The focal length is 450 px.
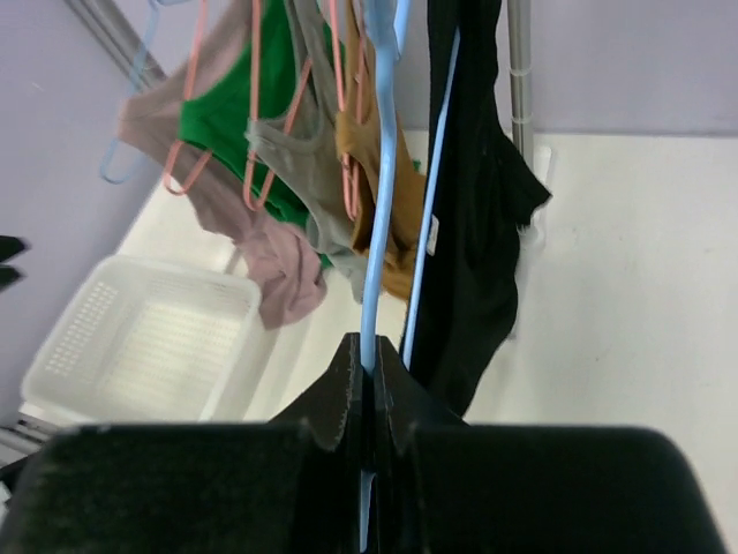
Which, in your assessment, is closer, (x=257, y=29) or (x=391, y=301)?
(x=257, y=29)

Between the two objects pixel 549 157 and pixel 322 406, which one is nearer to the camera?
pixel 322 406

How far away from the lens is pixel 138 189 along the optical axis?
3.362ft

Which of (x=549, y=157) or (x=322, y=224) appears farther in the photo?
(x=549, y=157)

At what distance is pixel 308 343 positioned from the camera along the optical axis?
72.0 cm

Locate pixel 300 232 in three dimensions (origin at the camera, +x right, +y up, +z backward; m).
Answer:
(-0.123, 0.083, -0.761)

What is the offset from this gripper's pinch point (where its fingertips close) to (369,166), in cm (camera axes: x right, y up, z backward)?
(-0.3, 14.3, -33.5)

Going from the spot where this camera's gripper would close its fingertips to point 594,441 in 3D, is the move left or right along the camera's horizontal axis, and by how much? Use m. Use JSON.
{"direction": "right", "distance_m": 0.018}

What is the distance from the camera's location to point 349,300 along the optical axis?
73.9 cm

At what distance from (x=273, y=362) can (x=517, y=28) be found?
55.7 centimetres

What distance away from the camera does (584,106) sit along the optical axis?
2.421ft

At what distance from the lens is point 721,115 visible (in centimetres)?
68.7

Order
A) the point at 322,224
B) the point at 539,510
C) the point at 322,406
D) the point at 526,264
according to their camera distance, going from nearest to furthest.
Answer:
1. the point at 539,510
2. the point at 322,406
3. the point at 322,224
4. the point at 526,264

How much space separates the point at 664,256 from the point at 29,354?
111.3 centimetres

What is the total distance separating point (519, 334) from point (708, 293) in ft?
0.836

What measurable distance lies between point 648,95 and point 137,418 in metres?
0.955

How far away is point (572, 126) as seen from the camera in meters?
0.779

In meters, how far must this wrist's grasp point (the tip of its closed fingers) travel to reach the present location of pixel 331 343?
0.571

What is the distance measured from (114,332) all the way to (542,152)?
811 mm

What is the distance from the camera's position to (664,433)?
0.534 m

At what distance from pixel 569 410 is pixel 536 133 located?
494mm

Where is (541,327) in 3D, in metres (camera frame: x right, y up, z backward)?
(0.238, -0.064, -0.639)

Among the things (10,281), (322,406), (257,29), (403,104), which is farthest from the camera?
(403,104)

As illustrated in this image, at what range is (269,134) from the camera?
491mm

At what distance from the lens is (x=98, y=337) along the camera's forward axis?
0.780 meters

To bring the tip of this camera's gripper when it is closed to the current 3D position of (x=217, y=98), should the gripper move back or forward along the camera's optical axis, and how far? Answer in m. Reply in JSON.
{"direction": "forward", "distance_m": 0.385}

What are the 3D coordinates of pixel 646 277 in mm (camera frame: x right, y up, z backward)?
(387, 6, -635)
